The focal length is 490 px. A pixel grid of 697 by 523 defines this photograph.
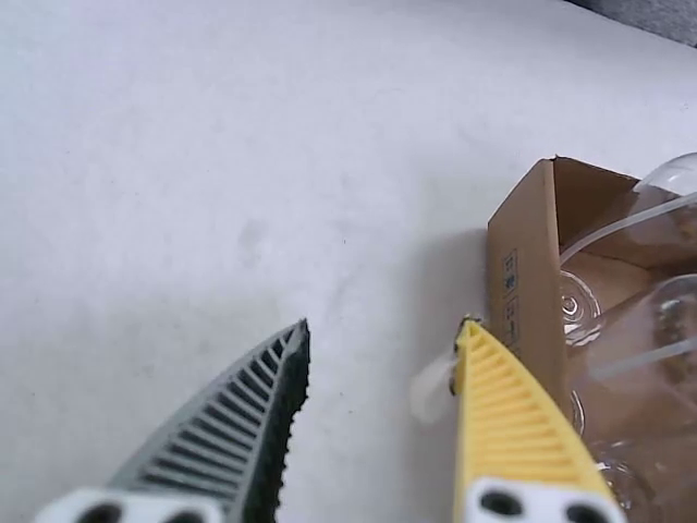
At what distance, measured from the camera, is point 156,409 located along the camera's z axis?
7.05 inches

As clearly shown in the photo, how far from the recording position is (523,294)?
19.5cm

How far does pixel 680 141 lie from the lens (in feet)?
0.971

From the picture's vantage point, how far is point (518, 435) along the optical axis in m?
0.098

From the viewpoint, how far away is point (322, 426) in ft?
0.610

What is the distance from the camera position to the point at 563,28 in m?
0.334

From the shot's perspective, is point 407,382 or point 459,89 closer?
point 407,382

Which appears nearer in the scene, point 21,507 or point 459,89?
point 21,507

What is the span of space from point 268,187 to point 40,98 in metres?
0.120

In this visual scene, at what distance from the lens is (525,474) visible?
0.088m

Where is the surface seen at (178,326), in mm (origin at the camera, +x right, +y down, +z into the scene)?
(-68, 25, 195)

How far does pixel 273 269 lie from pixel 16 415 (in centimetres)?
10.6

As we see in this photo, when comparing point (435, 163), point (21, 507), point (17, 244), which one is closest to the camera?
point (21, 507)

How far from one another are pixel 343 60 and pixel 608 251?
180 mm

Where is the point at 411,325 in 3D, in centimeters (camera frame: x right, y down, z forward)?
(2.6, 2.7, 21.2)

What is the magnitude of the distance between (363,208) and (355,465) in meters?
0.116

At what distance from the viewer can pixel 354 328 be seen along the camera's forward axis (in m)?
0.207

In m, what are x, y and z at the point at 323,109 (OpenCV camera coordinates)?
(-0.014, -0.084, 0.269)

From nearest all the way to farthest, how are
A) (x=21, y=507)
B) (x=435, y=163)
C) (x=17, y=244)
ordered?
(x=21, y=507), (x=17, y=244), (x=435, y=163)

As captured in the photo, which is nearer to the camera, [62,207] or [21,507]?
[21,507]

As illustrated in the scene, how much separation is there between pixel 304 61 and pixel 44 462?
23.2cm

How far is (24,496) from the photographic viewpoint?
15.9 centimetres

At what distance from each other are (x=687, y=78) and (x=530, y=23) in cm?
11.2
